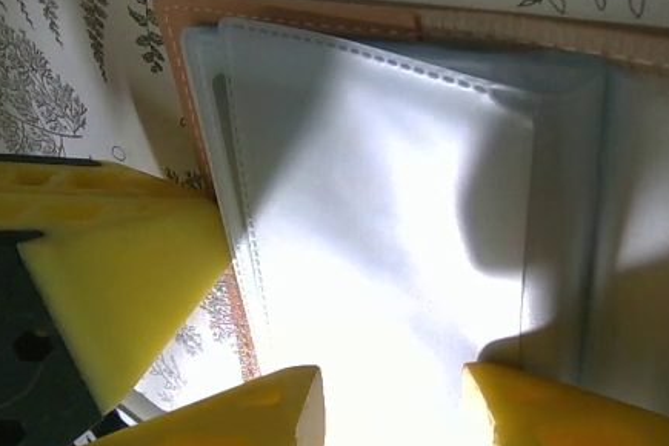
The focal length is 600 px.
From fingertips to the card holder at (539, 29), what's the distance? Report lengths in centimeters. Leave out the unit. 5.8
